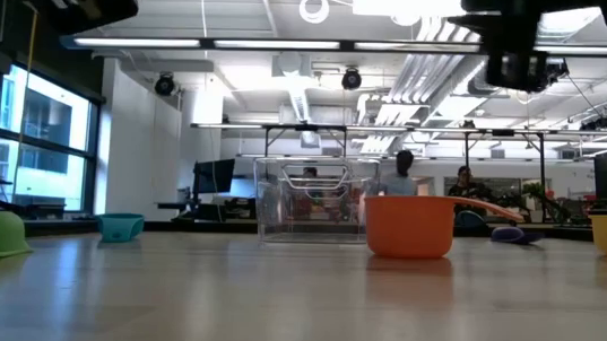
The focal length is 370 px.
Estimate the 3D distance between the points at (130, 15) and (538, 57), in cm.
31.9
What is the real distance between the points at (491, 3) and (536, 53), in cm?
7.4
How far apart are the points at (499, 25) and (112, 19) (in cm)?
28.7
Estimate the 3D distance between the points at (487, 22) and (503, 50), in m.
0.048
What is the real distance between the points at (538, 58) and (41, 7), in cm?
36.6
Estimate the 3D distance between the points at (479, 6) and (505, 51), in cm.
7.6
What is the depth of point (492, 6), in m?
0.367
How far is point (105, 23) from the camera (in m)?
0.251
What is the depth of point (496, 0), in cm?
35.9
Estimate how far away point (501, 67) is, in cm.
36.5
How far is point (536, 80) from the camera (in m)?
0.319
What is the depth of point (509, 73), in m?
0.346
